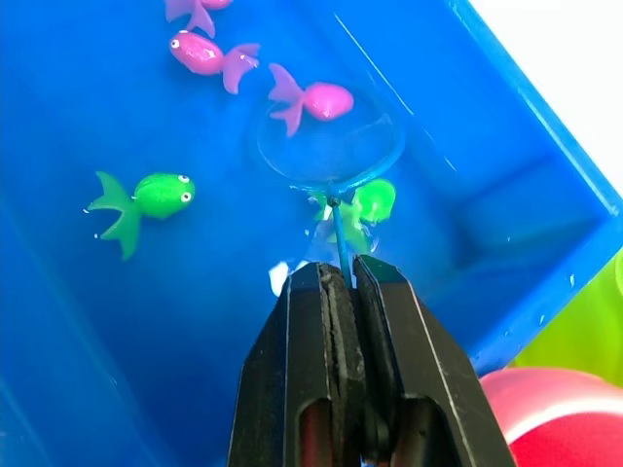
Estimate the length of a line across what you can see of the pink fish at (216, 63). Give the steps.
Actual size ≈ 3.7 cm
Edge pixels: (173, 55), (249, 70)
Apparent size = √((249 − 173)² + (70 − 55)²) = 77 px
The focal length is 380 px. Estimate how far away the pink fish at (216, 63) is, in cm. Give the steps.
Distance from the camera = focal length × actual size / apparent size = 380 × 3.7 / 77 = 18.3 cm
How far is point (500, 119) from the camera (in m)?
0.16
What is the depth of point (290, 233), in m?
0.18
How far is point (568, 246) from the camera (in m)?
0.14
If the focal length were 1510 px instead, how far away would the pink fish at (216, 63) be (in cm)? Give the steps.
Distance from the camera = focal length × actual size / apparent size = 1510 × 3.7 / 77 = 72.6 cm
